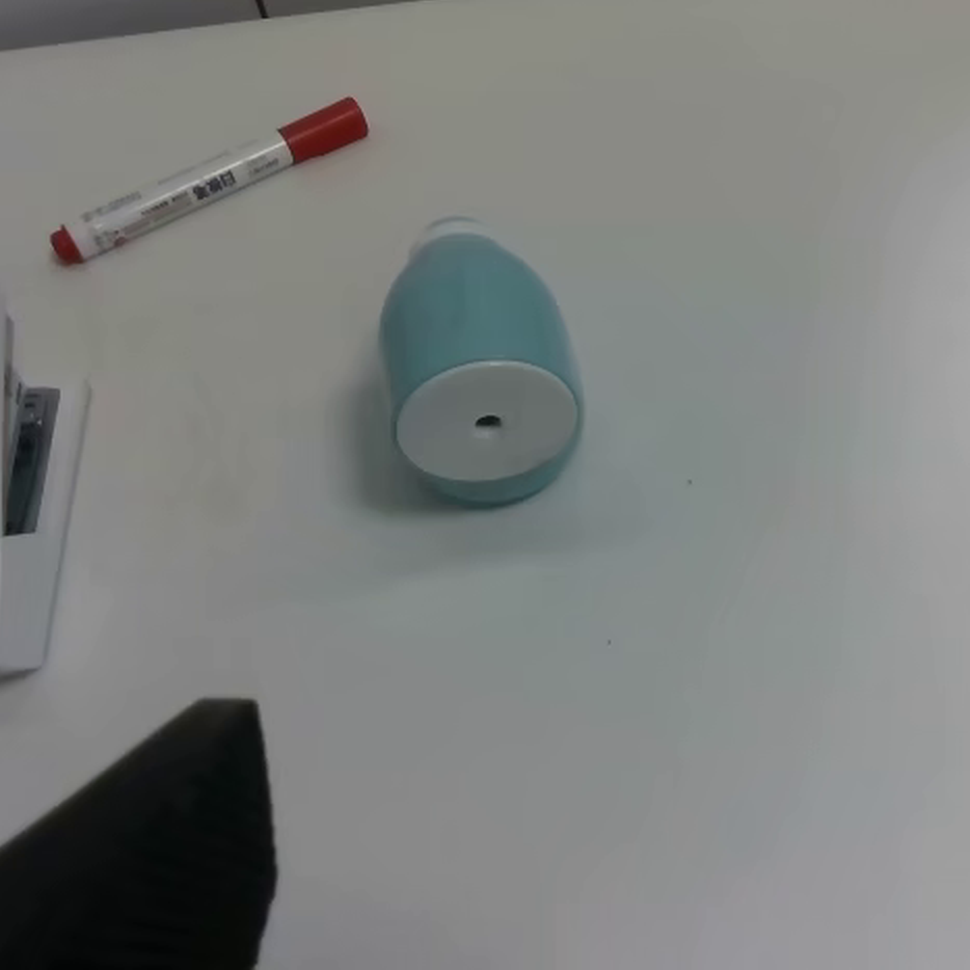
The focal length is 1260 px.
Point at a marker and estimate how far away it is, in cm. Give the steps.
Location: (138, 212)
Endpoints: (54, 250), (361, 114)
Span in the image = sqrt((361 - 54)^2 + (250 - 114)^2) = 336 px
Real span ≈ 14.4 cm
Distance from the camera = focal length * real span / span in the image = 1260 * 14.4 / 336 = 54.0 cm
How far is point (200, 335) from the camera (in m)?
0.52
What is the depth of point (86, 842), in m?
0.09
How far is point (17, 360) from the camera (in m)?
0.51
